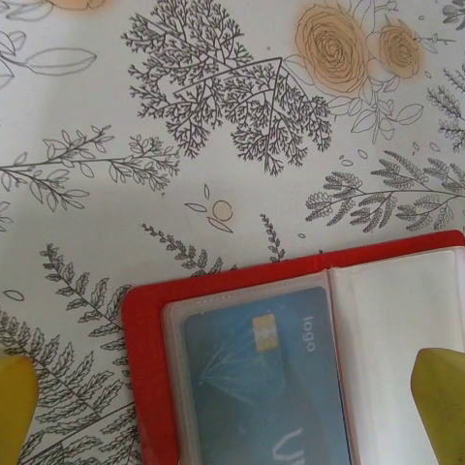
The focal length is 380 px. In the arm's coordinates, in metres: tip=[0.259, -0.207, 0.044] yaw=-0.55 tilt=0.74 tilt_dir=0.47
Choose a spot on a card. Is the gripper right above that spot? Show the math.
Card: at (263, 367)
Spot straight below the gripper: (195, 360)
Offset right in the image ≈ 0.023 m
Offset up in the image ≈ -0.005 m
Image right, in the arm's axes = (cos(yaw), sin(yaw)) = (cos(-0.55), sin(-0.55)) = (0.853, -0.523)
Image up, in the arm's axes = (-sin(yaw), cos(yaw)) = (0.523, 0.853)
Move = offset right * image right + offset up * image up = 0.023 * (0.853, -0.523) + (-0.005) * (0.523, 0.853) = (0.017, -0.016) m
New position = tip + move = (0.259, -0.207) + (0.017, -0.016) = (0.276, -0.223) m
Length of the move = sqrt(0.017^2 + (-0.016)^2) = 0.023 m
Lined up (within 0.02 m)? 0.023 >= 0.02, so no
